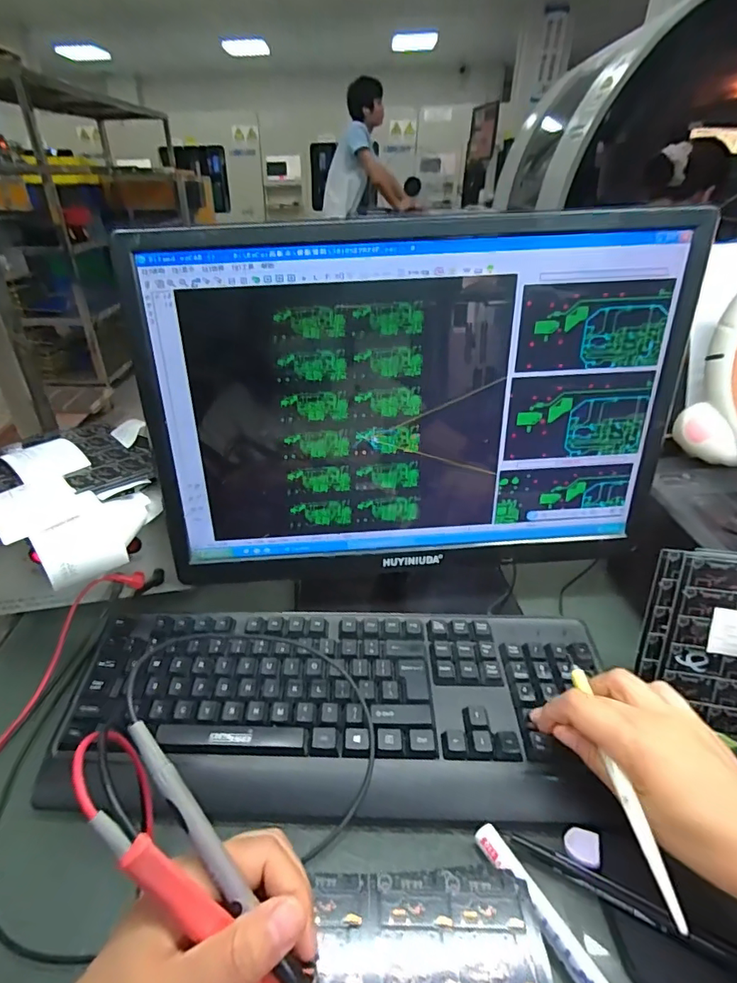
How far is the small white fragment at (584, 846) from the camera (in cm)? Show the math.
Opposite edges: (582, 828), (582, 866)
Real span ≈ 2.5 cm
Span in the image = 866 - 828 = 38 px
Focal length ≈ 490 px
Distance from the camera = focal length · real span / span in the image = 490 · 2.5 / 38 = 32.2 cm
